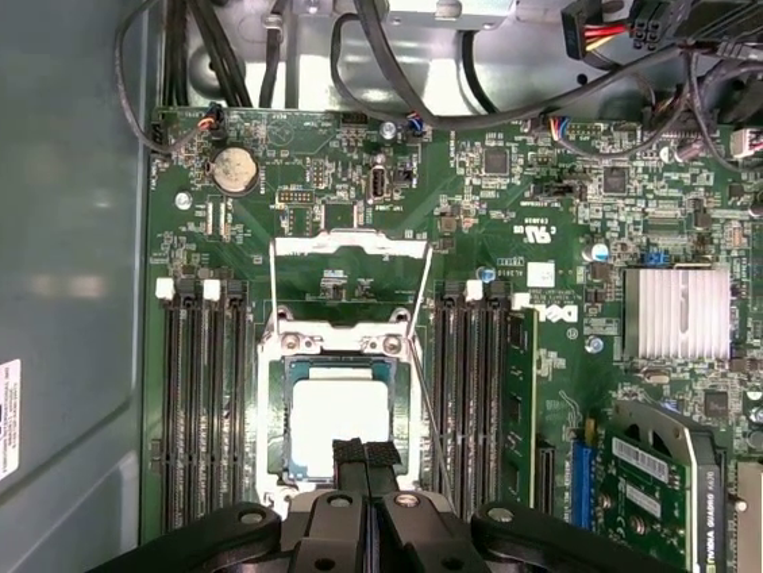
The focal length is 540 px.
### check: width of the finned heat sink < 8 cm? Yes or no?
yes

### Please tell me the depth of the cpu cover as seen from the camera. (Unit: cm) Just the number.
24.3

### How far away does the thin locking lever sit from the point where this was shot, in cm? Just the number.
24.8

